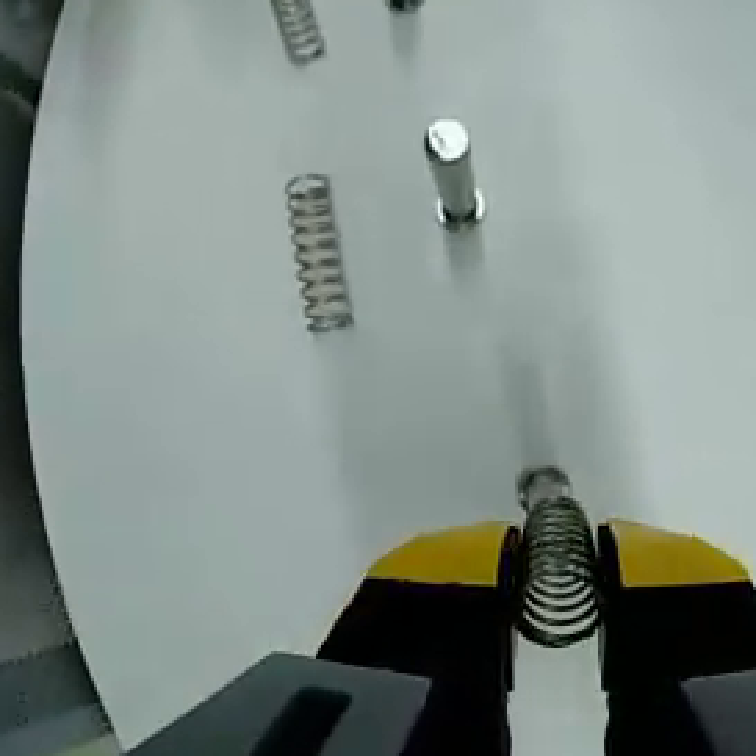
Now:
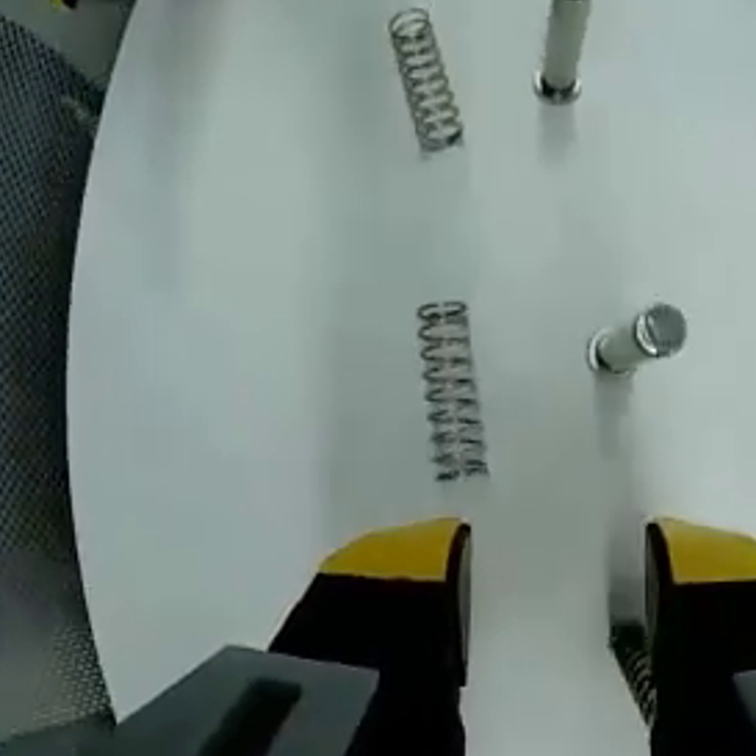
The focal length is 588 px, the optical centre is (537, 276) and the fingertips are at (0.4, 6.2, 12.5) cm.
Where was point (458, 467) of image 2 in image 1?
[327, 321]
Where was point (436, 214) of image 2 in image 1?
[303, 114]
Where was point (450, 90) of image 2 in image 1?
[313, 14]
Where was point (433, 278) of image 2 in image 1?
[301, 163]
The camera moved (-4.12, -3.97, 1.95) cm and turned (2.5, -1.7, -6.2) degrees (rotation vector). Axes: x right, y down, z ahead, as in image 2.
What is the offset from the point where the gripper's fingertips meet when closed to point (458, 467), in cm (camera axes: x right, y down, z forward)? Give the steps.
Same point in image 1: (327, 321)
Lens distortion: small
Corrected for the turn = (327, 321) rotated by (-2.5, 1.7, 6.2) degrees = (341, 324)
Shift in y = 324 − 467 = -143 px
Pixels from centre = 324 − 276 = 48 px
Depth = (focal length × move down − pixels from centre × move ahead) ÷ shift = (588 × (-3.97) − 48 × 1.95) ÷ (-143) = (-2334.36 − 93.6) ÷ (-143) = -2427.96 ÷ (-143) = 17.0 cm
Right of the camera ≈ -2.4 cm
Down from the camera ≈ 5.8 cm
From the fingertips = (right, down, depth) − fingertips = (-2.4, 5.8, 17.0) − (0.4, 6.2, 12.5) = (-2.8, -0.4, 4.5) cm
Would closing now pinch that exact spot? no
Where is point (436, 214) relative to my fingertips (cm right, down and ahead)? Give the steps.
Same point in image 1: (303, 114)
Lens distortion: too large to triangulate
Estimated depth ≈ 18.7 cm
Right of the camera = (x − centre x) × depth ÷ focal length = (436 − 537) × 18.7 ÷ 588 = -3.2 cm
Down from the camera = (y − centre y) × depth ÷ focal length = (214 − 276) × 18.7 ÷ 588 = -2.0 cm
From the fingertips = (right, down, depth) − fingertips = (-3.2, -2.0, 18.7) − (0.4, 6.2, 12.5) = (-3.6, -8.2, 6.2) cm
Would closing now pinch that exact spot? no
